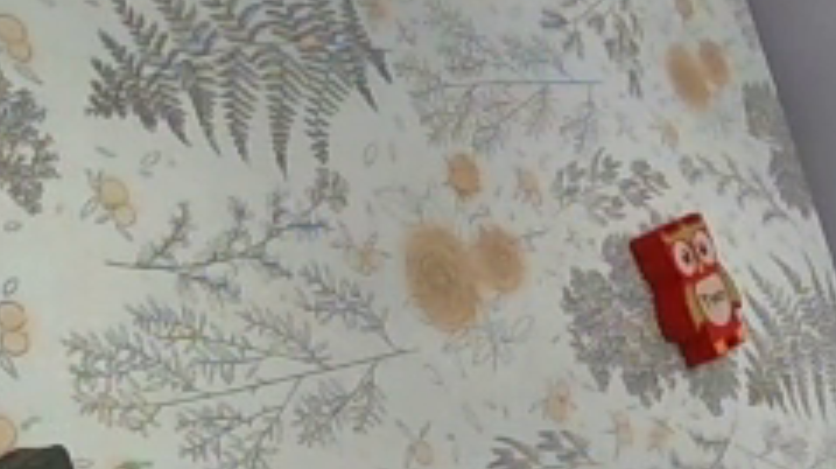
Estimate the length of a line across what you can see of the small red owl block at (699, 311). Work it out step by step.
Physical size ≈ 6.8 cm
Opposite edges: (661, 230), (721, 356)
Apparent size = sqrt((721 - 661)^2 + (356 - 230)^2) = 140 px
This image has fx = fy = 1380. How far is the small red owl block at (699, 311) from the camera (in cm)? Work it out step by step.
Distance = focal length * physical size / apparent size = 1380 * 6.8 / 140 = 67.0 cm
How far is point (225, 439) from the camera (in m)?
0.445
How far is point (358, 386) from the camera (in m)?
0.499
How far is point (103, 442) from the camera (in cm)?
40.9
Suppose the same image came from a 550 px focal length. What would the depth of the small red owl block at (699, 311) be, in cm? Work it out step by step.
Distance = focal length * physical size / apparent size = 550 * 6.8 / 140 = 26.7 cm
